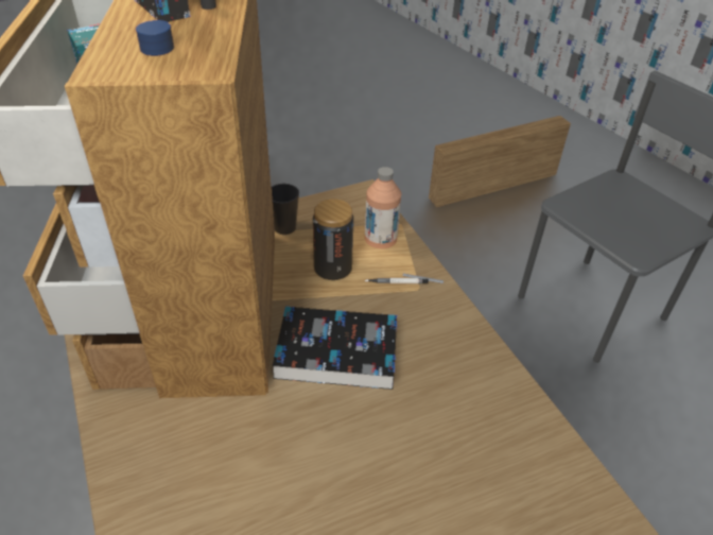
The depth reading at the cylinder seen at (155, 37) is 28.5in.
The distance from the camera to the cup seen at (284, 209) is 52.2in.
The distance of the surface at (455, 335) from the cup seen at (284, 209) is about 17.0in.
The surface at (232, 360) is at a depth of 39.7in.
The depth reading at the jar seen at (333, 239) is 47.3in.
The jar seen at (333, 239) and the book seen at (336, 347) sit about 8.3in from each other.
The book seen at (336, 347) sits 43.8in from the camera.
